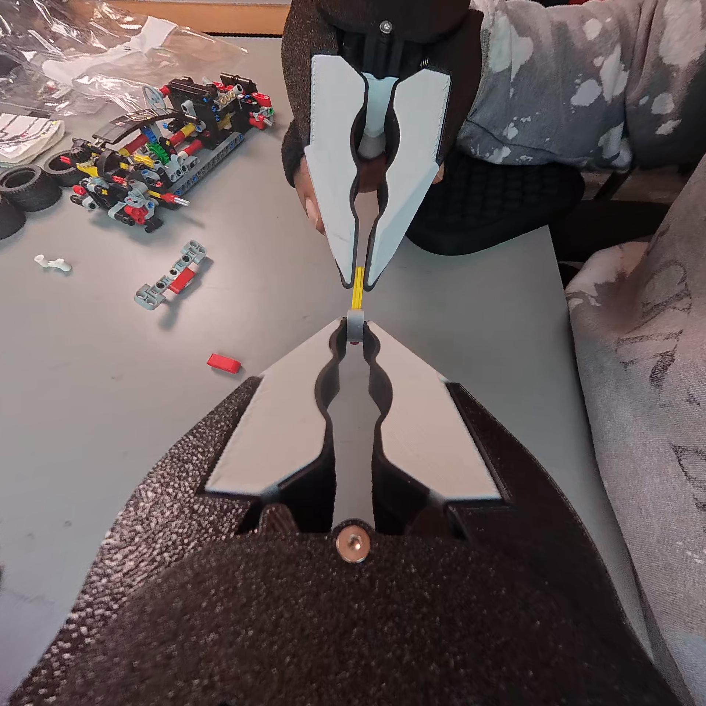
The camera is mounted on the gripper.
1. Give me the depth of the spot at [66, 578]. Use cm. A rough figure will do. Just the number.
16
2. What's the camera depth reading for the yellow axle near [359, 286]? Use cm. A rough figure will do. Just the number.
14
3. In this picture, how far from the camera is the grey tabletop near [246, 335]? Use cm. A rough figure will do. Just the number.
23
